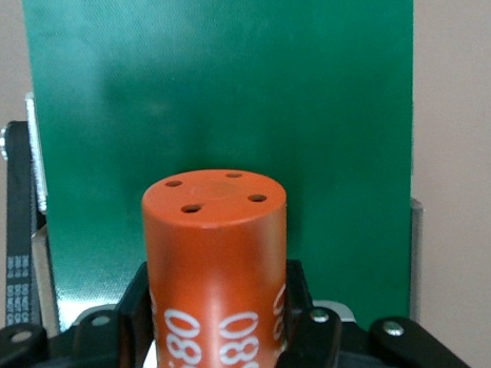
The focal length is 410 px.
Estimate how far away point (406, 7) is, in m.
0.16
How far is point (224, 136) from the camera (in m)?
0.16
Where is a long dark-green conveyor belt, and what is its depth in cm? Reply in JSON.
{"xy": [213, 29], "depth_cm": 15.4}
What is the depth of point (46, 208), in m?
0.16
